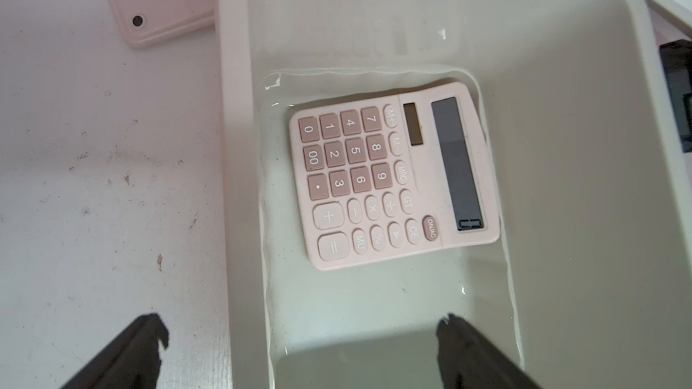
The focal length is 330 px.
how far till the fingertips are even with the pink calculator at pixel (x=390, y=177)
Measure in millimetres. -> Roughly 151mm
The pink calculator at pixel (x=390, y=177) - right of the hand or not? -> Yes
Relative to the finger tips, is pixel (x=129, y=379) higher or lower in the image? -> Lower
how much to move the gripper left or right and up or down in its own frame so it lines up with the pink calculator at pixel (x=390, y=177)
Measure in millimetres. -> Right 71mm / down 41mm
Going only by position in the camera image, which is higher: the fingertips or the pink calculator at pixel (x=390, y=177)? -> The pink calculator at pixel (x=390, y=177)
